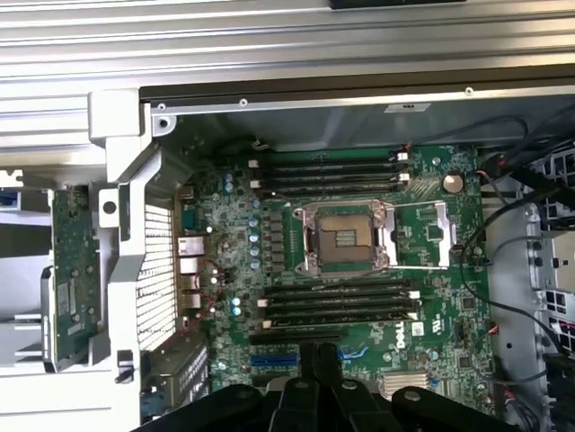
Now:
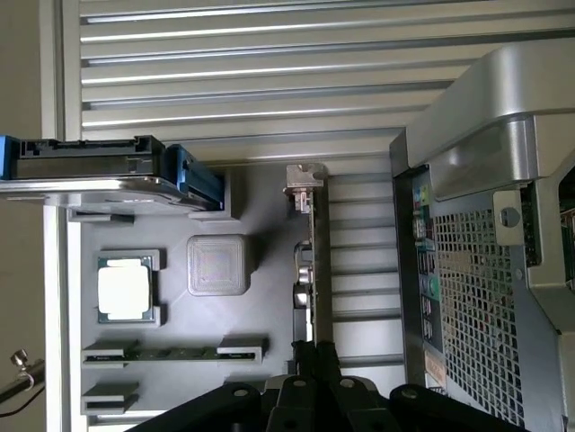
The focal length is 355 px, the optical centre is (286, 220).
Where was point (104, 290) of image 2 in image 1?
out of view
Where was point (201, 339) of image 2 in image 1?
[14, 309]
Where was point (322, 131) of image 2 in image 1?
hidden
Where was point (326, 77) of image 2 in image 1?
hidden
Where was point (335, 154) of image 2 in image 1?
hidden
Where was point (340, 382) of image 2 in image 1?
on the gripper
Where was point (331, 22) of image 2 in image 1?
[130, 51]
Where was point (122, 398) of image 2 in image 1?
out of view
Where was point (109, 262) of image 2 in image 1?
out of view
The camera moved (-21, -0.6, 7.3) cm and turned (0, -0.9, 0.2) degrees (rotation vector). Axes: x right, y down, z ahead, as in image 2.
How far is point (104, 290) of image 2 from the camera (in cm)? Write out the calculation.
Same point in image 1: out of view, so can't triangulate
Depth by eye ≈ 29.1 cm
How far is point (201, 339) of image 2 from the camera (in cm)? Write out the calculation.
Same point in image 1: (14, 309)
Lens distortion: small
Without the rotation = (14, 309) rotated by (0, 0.9, -0.2) degrees = (23, 309)
Shift in x = 23 − 201 = -178 px
Pixels from centre = 23 − 286 = -263 px
Depth = (focal length × move right − pixels from centre × move ahead) / shift = (355 × (-21) − (-263) × 7.3) / (-178) = (-7455 − (-1919.9)) / (-178) = -5535.1 / (-178) = 31.1 cm
